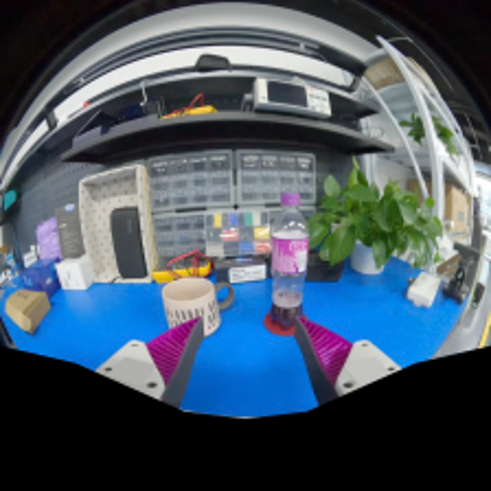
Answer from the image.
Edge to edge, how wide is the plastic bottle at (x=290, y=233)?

5.5 centimeters

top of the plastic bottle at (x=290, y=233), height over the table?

23.0 centimeters

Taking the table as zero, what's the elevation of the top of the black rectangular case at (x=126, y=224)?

21.5 centimeters

